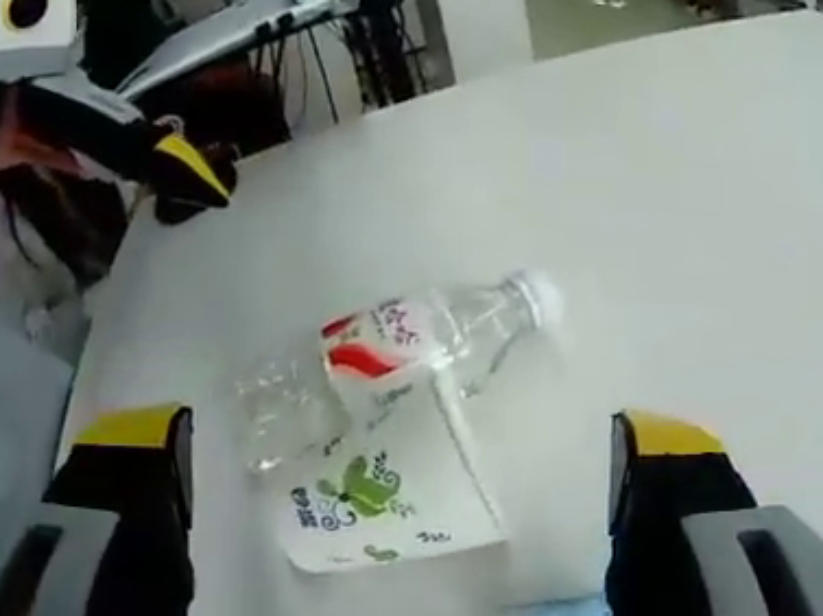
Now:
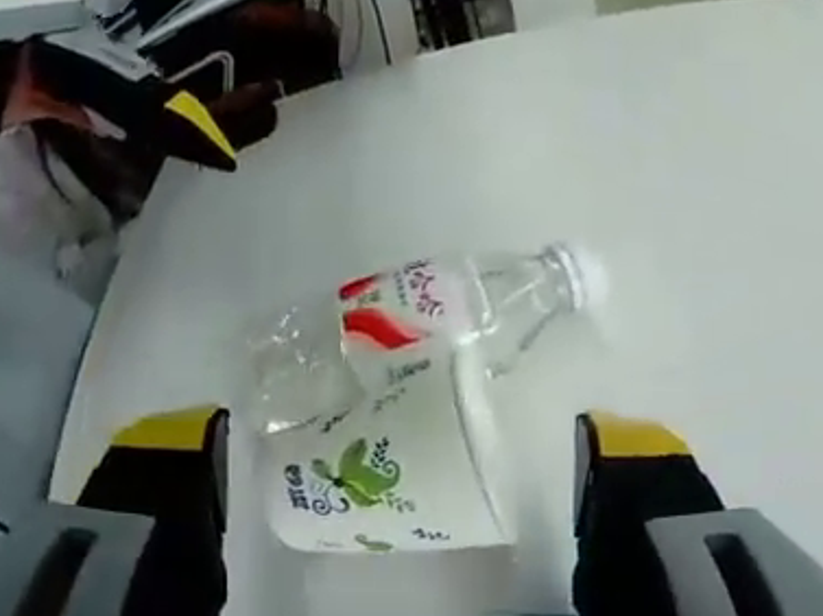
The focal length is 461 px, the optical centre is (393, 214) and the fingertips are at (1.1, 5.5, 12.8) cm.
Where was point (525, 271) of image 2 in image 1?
[486, 301]
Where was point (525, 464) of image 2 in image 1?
[507, 469]
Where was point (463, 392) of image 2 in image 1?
[447, 408]
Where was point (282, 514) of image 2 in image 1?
[292, 534]
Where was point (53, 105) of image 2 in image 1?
[38, 150]
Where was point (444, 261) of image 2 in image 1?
[414, 296]
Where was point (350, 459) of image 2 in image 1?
[352, 474]
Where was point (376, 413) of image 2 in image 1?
[371, 432]
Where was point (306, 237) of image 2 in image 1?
[279, 285]
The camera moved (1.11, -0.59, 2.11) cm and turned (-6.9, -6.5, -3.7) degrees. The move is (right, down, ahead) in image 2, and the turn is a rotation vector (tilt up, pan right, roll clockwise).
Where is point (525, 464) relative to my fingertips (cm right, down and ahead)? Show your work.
In image 1: (507, 469)
Lens distortion: too large to triangulate
Depth by eye ≈ 16.9 cm
Right of the camera ≈ 5.6 cm
Down from the camera ≈ 10.6 cm
From the fingertips = (right, down, depth) − fingertips = (5.6, 10.6, 16.9) − (1.1, 5.5, 12.8) = (4.5, 5.1, 4.1) cm
Would the fingertips close on that exact spot? no
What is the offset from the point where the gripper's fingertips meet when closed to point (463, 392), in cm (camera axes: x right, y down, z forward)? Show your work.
In image 1: (447, 408)
Lens distortion: too large to triangulate
Depth by eye ≈ 13.4 cm
Right of the camera ≈ 2.2 cm
Down from the camera ≈ 5.5 cm
From the fingertips = (right, down, depth) − fingertips = (2.2, 5.5, 13.4) − (1.1, 5.5, 12.8) = (1.1, 0.0, 0.6) cm
Would the fingertips close on that exact spot? maybe
